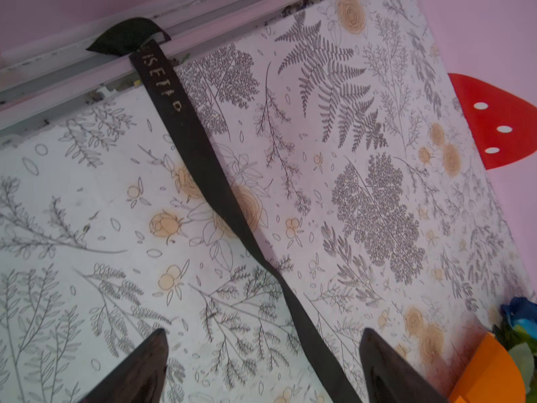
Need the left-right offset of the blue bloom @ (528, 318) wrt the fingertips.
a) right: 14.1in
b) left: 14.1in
a
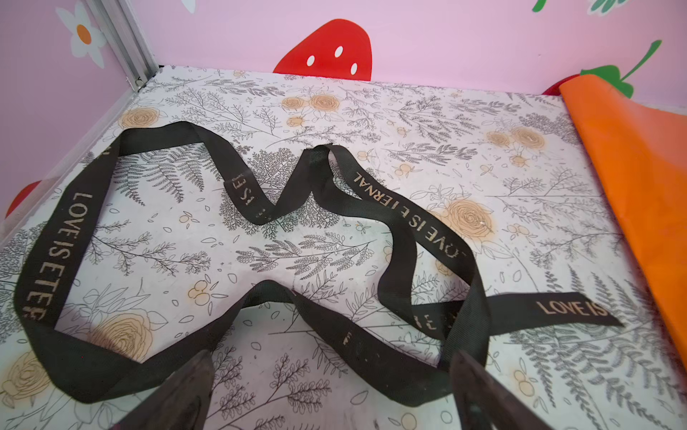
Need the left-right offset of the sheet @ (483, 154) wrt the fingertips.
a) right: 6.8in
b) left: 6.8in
a
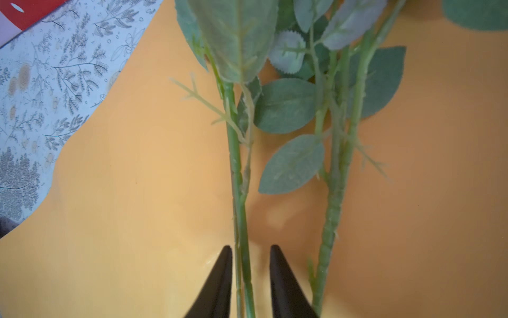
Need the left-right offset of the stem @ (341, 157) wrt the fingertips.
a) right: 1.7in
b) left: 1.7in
a
